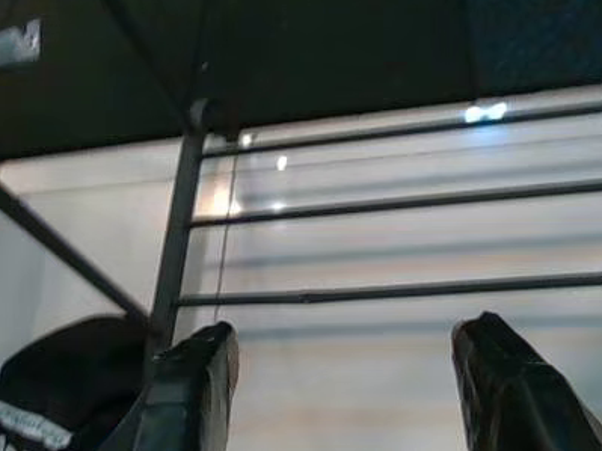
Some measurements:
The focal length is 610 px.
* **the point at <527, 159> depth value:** 77.7 cm.
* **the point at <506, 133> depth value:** 80.2 cm.
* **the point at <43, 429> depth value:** 69.9 cm.
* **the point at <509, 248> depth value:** 72.2 cm.
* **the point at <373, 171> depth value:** 82.7 cm.
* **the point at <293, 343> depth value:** 72.7 cm.
